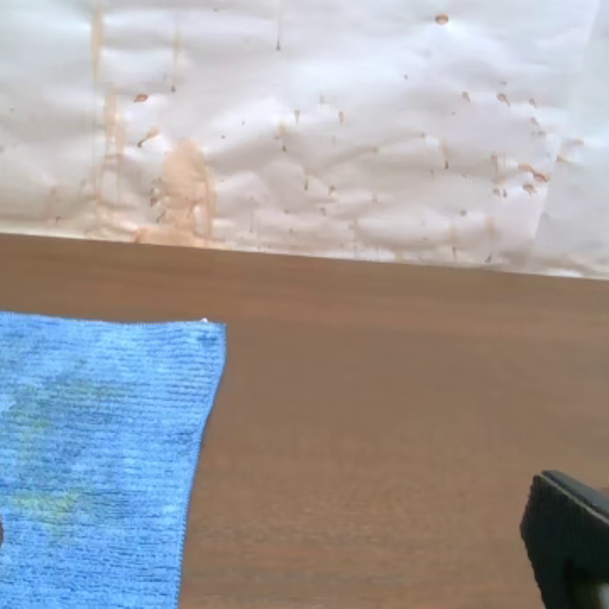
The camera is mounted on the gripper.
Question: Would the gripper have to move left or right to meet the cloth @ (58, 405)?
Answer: left

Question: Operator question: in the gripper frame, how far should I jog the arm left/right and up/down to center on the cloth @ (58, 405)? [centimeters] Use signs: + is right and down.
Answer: -14.5, 15.3

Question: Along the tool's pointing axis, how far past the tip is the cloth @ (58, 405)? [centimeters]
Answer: 22.5

